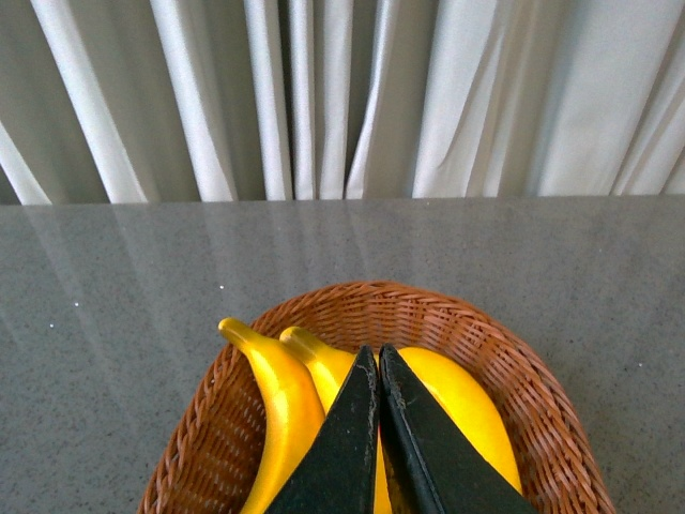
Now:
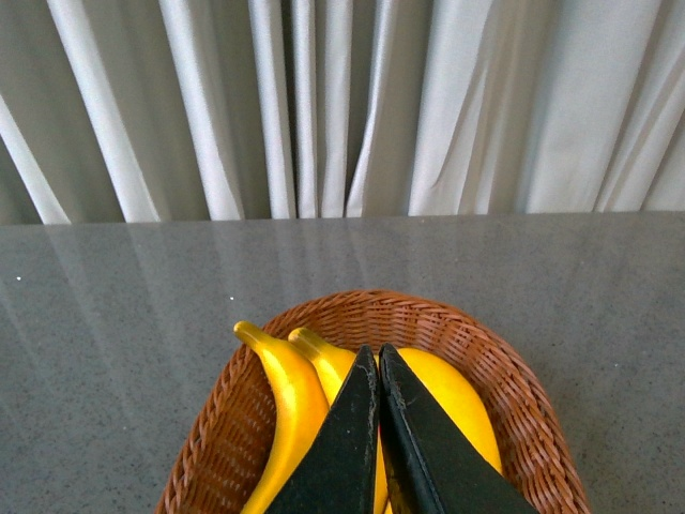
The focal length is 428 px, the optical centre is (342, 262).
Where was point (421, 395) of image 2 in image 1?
on the gripper
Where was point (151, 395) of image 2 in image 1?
[131, 396]
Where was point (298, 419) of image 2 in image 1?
[289, 431]
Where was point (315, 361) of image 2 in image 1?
[309, 364]
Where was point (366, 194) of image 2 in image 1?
[367, 175]
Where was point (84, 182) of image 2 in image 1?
[64, 160]
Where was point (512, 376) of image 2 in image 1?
[531, 382]
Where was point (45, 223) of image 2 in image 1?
[24, 203]
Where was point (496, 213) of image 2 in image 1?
[506, 196]
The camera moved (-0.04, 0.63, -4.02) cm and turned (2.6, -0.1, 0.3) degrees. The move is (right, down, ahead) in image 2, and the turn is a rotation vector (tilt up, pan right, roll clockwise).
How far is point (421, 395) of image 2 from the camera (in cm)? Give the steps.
In image 1: it moves with the camera, so can't triangulate
Depth by eye ≈ 8.0 cm
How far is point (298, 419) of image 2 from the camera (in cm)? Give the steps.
In image 1: (289, 431)
Lens distortion: small
Corrected for the turn = (289, 431) rotated by (-2.6, 0.1, -0.3) degrees = (290, 454)
Parallax in y = 454 − 419 = 35 px
Pixels from centre = 454 − 262 = 192 px
Depth = (focal length × move down − pixels from centre × move ahead) ÷ parallax = (428 × 0.63 − 192 × (-4.02)) ÷ 35 = (269.64 − (-771.84)) ÷ 35 = 1041.48 ÷ 35 = 29.8 cm
